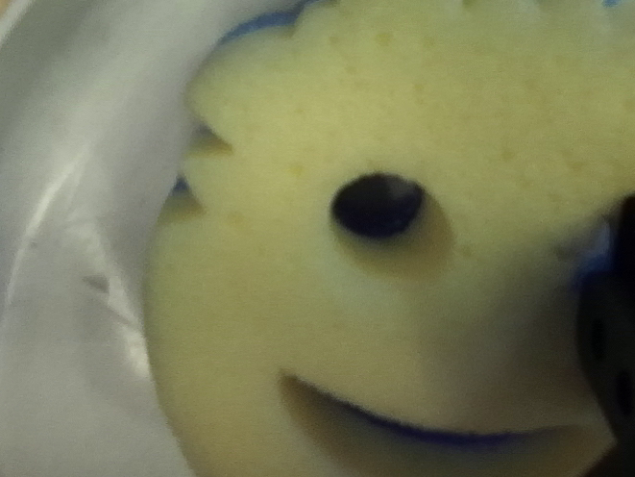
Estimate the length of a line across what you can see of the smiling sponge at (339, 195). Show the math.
Real span ≈ 6.8 cm
Edges: (189, 104), (572, 337)
Span in the image = √((572 − 189)² + (337 − 104)²) = 448 px
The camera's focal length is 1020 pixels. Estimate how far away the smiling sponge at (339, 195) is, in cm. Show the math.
Depth = focal length × real span / span in the image = 1020 × 6.8 / 448 = 15.5 cm
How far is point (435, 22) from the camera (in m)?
0.14
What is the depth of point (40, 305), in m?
0.19
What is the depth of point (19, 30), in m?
0.15
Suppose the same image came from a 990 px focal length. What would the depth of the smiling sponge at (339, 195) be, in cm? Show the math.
Depth = focal length × real span / span in the image = 990 × 6.8 / 448 = 15.0 cm
